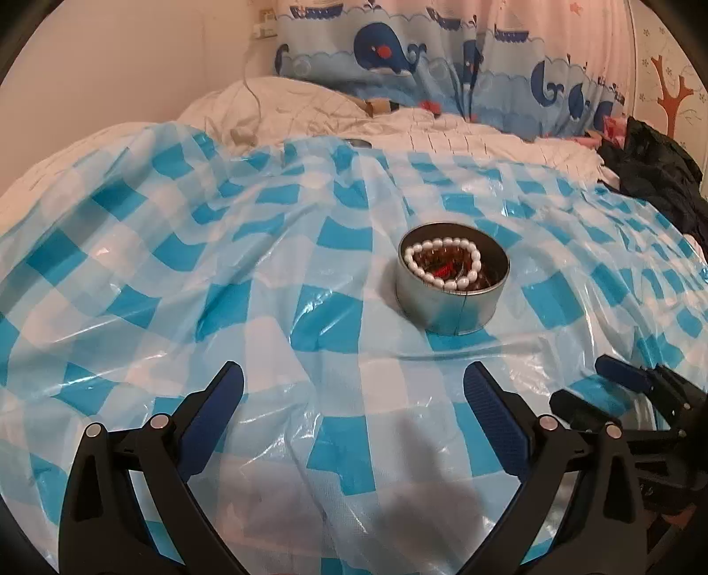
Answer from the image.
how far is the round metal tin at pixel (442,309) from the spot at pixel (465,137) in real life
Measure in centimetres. 71.2
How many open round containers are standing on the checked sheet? One
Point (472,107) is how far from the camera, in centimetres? 81.9
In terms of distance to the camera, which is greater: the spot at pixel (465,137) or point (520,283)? spot at pixel (465,137)
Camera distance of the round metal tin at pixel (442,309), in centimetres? 19.8
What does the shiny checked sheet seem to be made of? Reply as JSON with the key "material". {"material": "plastic"}
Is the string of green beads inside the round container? It is inside, but the beads are whitish, not green.
